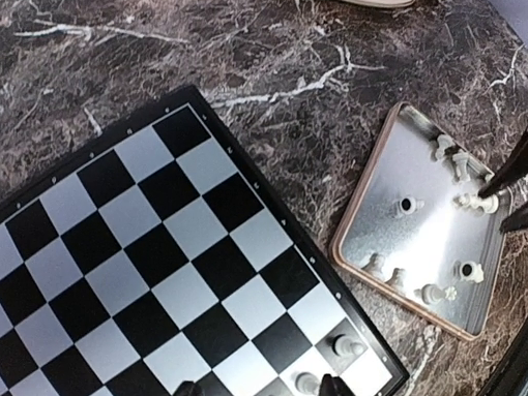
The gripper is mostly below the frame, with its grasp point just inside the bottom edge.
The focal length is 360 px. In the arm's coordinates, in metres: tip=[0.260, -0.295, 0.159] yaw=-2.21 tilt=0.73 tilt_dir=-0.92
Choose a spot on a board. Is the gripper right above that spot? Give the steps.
Board: pixel (151, 267)
Going straight down, the gripper lands at: (212, 346)
Offset right in the image ≈ -0.039 m
Offset up in the image ≈ 0.051 m
Image right, in the arm's axes = (cos(yaw), sin(yaw)) = (cos(-2.21), sin(-2.21)) = (-0.597, -0.803)
Image up, in the arm's axes = (-sin(yaw), cos(yaw)) = (0.803, -0.597)
Move = offset right * image right + offset up * image up = -0.039 * (-0.597, -0.803) + 0.051 * (0.803, -0.597) = (0.064, 0.001) m
Goal = tip + move = (0.260, -0.295) + (0.064, 0.001) = (0.324, -0.294) m
Length of the move = sqrt(0.064^2 + 0.001^2) = 0.064 m
Lined up (within 0.02 m)? 0.064 >= 0.02, so no
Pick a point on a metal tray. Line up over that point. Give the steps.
Metal tray: pixel (430, 242)
Going straight down, the gripper lands at: (212, 346)
Offset right in the image ≈ 0.190 m
Offset up in the image ≈ 0.073 m
Image right, in the arm's axes = (cos(yaw), sin(yaw)) = (cos(-2.21), sin(-2.21)) = (-0.597, -0.803)
Image up, in the arm's axes = (-sin(yaw), cos(yaw)) = (0.803, -0.597)
Move = offset right * image right + offset up * image up = 0.190 * (-0.597, -0.803) + 0.073 * (0.803, -0.597) = (-0.055, -0.196) m
Goal = tip + move = (0.260, -0.295) + (-0.055, -0.196) = (0.205, -0.491) m
Length of the move = sqrt((-0.055)^2 + (-0.196)^2) = 0.204 m
Lined up before the move (within 0.02 m)? 0.204 >= 0.02, so no
